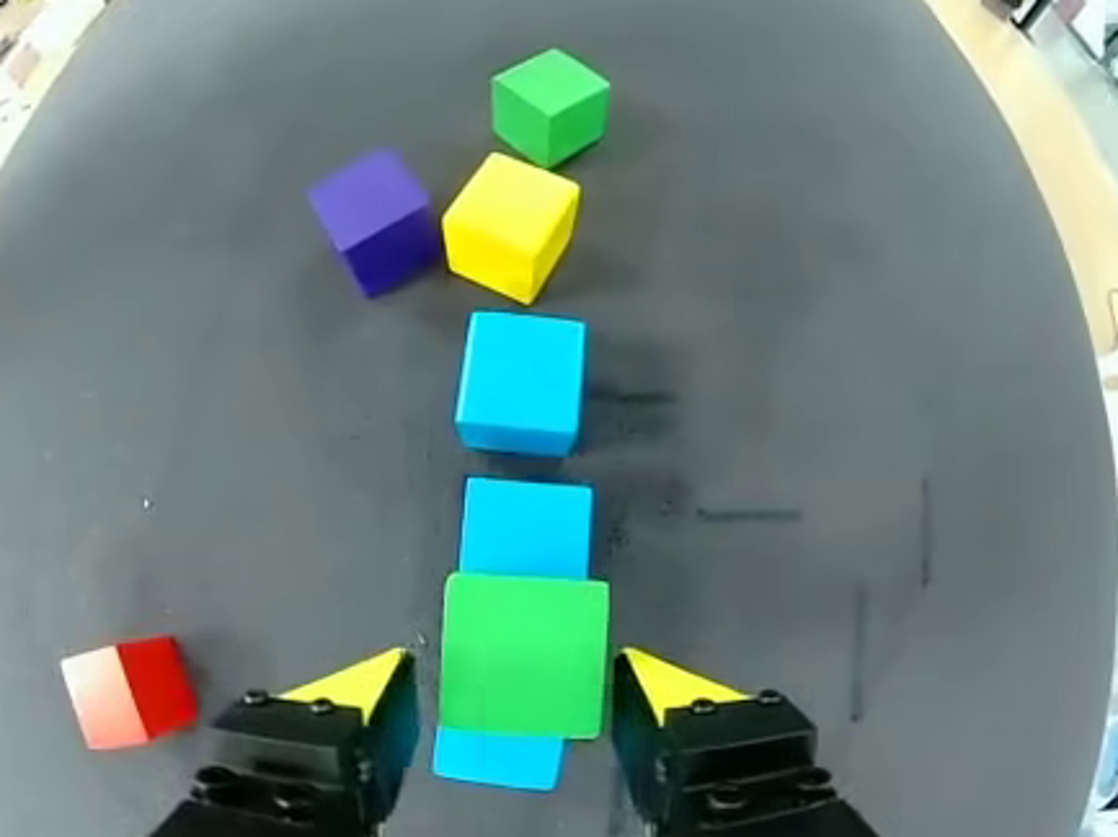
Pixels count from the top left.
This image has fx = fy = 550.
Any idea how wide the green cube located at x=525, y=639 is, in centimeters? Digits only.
2.9
